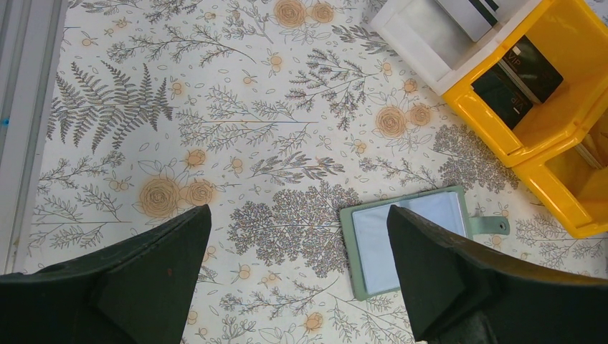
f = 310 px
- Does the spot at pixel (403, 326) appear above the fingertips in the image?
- No.
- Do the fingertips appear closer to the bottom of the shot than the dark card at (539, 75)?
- Yes.
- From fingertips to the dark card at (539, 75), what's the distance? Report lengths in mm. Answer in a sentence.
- The dark card at (539, 75) is 435 mm away.
